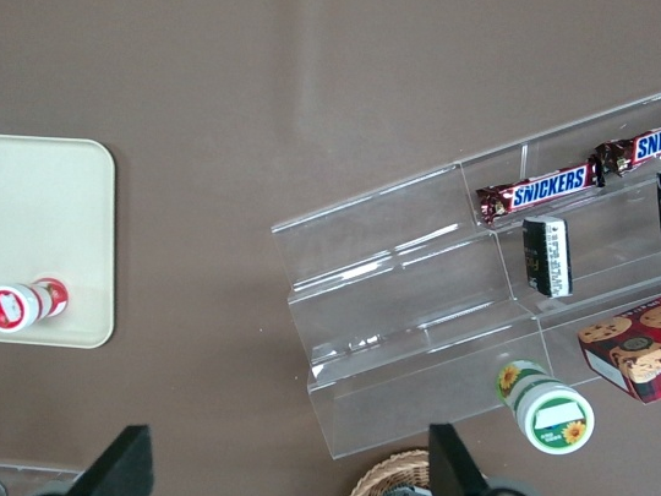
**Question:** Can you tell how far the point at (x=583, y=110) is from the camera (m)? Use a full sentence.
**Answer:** The range from the camera to the point at (x=583, y=110) is 0.567 m.

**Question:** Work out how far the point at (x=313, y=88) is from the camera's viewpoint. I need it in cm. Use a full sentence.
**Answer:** From the viewpoint of this photo, the point at (x=313, y=88) is 57.1 cm away.

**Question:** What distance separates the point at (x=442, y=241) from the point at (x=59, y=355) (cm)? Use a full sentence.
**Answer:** The actual distance between the point at (x=442, y=241) and the point at (x=59, y=355) is close to 50.6 cm.

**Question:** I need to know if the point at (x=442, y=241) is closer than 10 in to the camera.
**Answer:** no

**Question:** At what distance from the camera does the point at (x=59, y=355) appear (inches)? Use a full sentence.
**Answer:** In this image, the depth of the point at (x=59, y=355) is roughly 24.5 in.

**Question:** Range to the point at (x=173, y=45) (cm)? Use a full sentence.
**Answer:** Measured from the camera, the point at (x=173, y=45) is 57.2 cm away.

